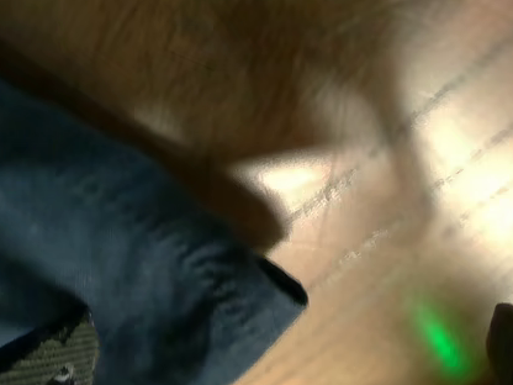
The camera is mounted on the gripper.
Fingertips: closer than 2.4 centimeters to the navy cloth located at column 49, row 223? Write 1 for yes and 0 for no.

0

